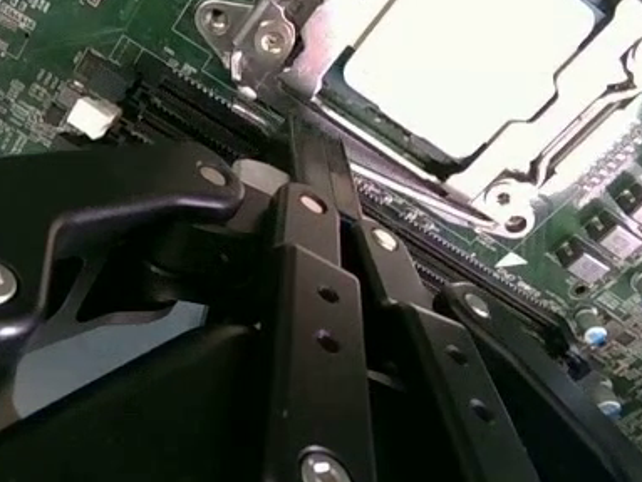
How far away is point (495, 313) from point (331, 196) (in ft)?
0.120

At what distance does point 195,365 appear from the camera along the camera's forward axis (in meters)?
0.079

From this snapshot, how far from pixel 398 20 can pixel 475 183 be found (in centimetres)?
4.7

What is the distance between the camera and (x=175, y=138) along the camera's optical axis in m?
0.156

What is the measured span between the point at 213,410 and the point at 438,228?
0.117 m

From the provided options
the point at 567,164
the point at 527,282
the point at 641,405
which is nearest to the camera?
the point at 567,164

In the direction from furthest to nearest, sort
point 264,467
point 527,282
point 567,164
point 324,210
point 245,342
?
point 527,282 > point 567,164 > point 324,210 > point 245,342 > point 264,467

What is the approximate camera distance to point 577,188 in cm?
17.5

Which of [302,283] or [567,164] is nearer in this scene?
[302,283]

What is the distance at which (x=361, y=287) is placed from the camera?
11.2 centimetres

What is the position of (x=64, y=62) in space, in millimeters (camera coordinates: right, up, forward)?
(-60, 42, 149)

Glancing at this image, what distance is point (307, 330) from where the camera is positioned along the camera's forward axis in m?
0.083

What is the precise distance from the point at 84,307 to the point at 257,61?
72 mm

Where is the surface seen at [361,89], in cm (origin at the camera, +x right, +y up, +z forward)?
(0.9, 3.4, 14.8)

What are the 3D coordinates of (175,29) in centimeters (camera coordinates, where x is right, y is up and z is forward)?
(-3.3, 4.8, 14.6)

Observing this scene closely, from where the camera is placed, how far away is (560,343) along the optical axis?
7.59 inches

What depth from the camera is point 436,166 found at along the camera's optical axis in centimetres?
16.6

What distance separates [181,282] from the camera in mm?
108

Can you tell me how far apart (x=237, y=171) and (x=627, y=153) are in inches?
4.00

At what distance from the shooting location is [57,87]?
0.153 m

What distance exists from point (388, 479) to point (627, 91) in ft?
0.384

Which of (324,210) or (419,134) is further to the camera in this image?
(419,134)

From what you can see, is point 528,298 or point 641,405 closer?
point 528,298
